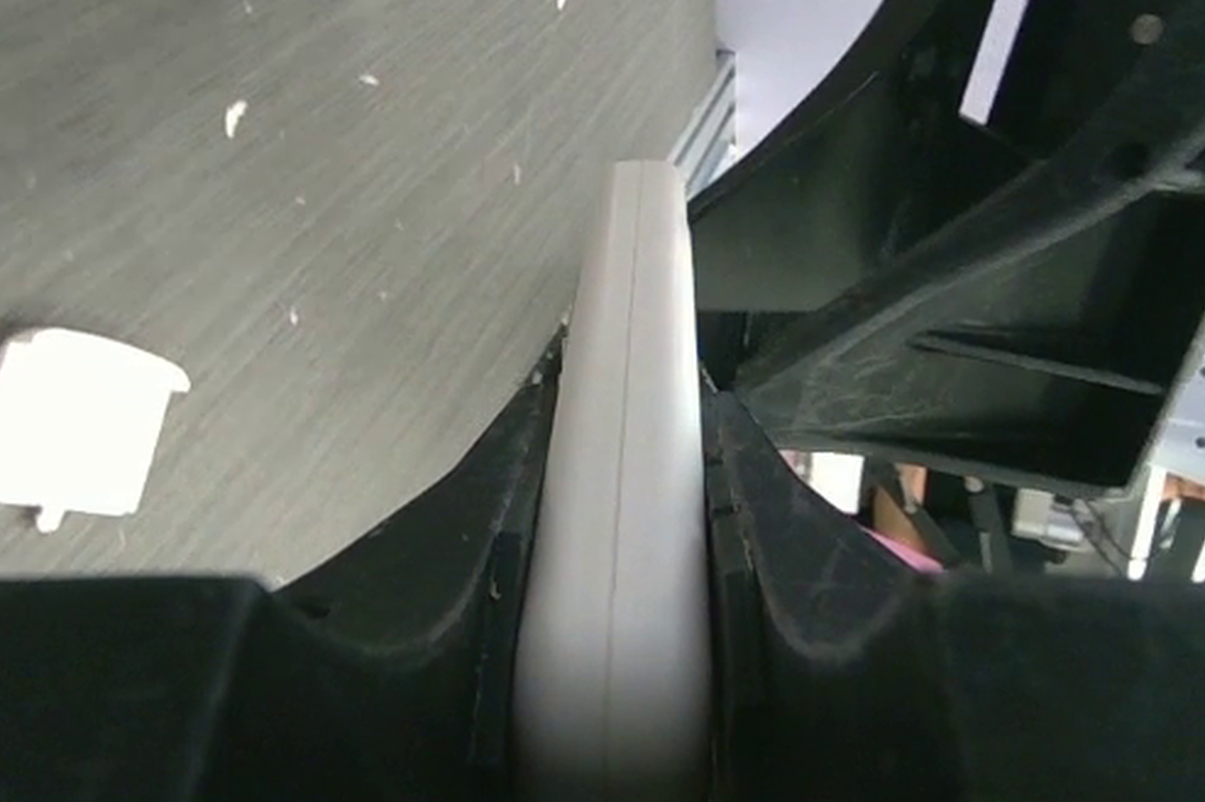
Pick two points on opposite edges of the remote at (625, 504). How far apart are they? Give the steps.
Real span ~ 1.5 cm
Opposite edges: (541, 504), (702, 504)
Span in the image = 702 - 541 = 161 px
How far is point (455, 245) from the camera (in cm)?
39.5
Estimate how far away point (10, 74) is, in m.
0.199
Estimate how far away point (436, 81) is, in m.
0.363
